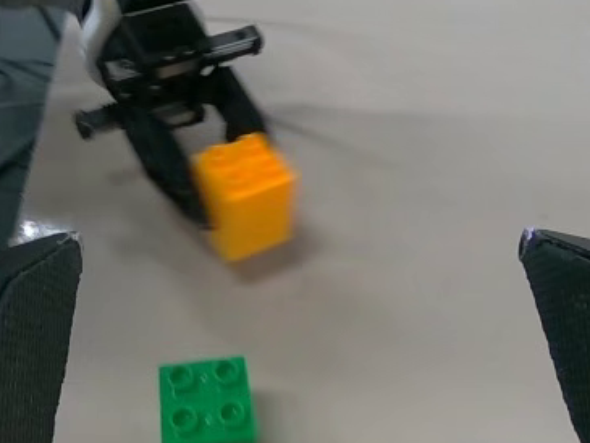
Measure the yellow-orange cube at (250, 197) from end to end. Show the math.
Physical size ~ 5.1 cm
Edges: (233, 143), (266, 248)
Size in pixels = sqrt((266 - 233)**2 + (248 - 143)**2) = 110 px
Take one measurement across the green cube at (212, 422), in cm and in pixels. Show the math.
Physical size ~ 2.9 cm
Edges: (161, 429), (254, 418)
Size in pixels = sqrt((254 - 161)**2 + (429 - 418)**2) = 94 px
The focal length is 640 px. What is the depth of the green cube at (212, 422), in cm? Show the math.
Depth = focal length * physical size / size in pixels = 640 * 2.9 / 94 = 19.7 cm
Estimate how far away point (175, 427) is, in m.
0.20
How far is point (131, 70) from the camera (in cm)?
29.0
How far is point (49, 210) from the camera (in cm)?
32.2
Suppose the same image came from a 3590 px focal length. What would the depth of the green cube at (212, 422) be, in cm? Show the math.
Depth = focal length * physical size / size in pixels = 3590 * 2.9 / 94 = 110.8 cm
